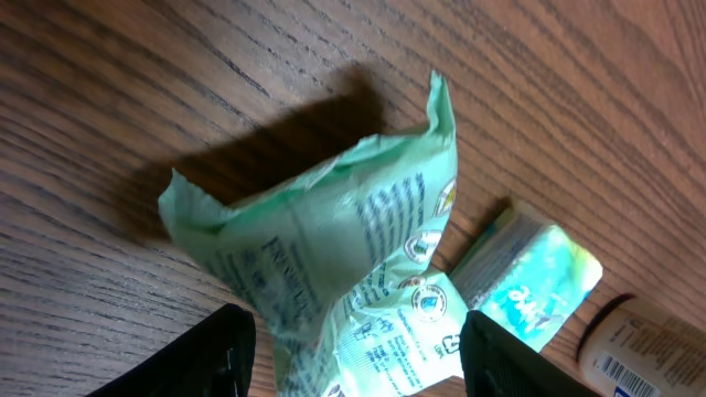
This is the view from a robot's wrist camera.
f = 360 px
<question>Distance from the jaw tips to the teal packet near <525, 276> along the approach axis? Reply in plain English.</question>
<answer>Depth-wise, along the approach, the teal packet near <525, 276> lies in front of the fingers by 0.039 metres.</answer>
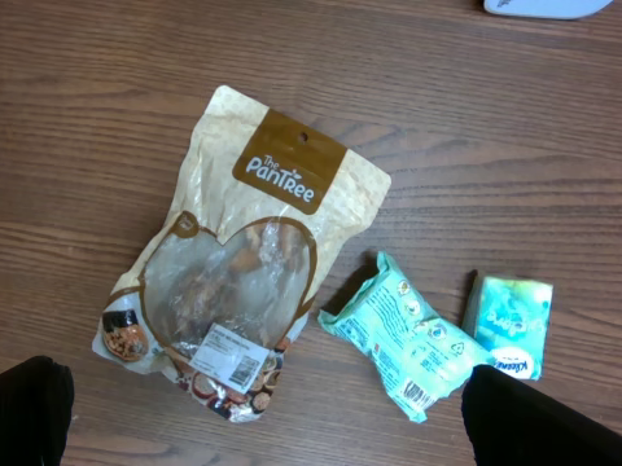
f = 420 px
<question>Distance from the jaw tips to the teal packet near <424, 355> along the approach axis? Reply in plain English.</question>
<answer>Depth-wise, along the approach, the teal packet near <424, 355> lies in front of the fingers by 0.169 metres.</answer>
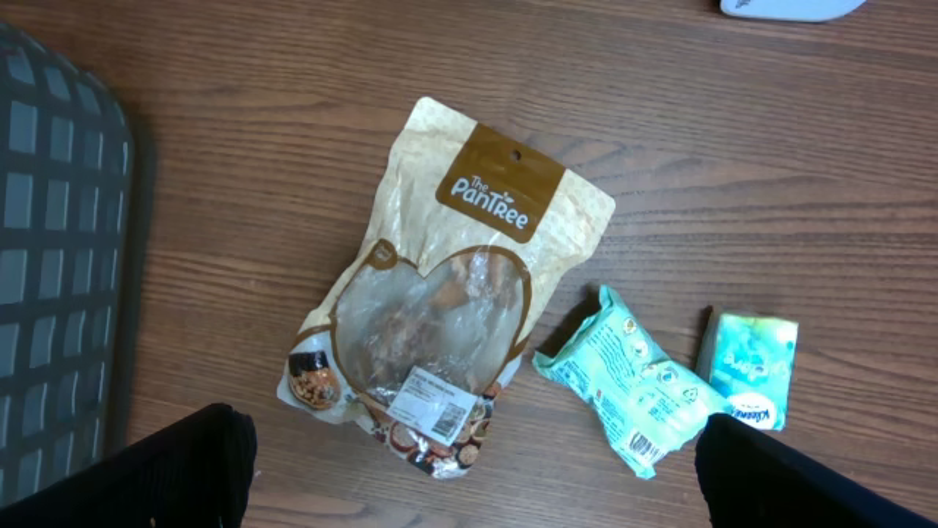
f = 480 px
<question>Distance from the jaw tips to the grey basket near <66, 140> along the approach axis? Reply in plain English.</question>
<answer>Depth-wise, along the approach, the grey basket near <66, 140> lies in front of the fingers by 0.181 metres.</answer>
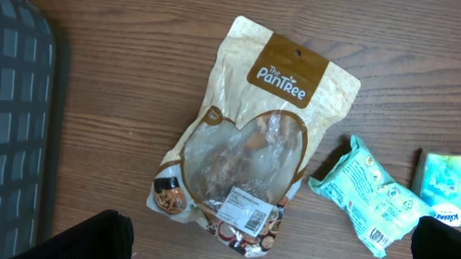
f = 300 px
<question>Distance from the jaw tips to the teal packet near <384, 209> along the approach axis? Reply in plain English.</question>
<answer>Depth-wise, along the approach, the teal packet near <384, 209> lies in front of the fingers by 0.169 metres.</answer>
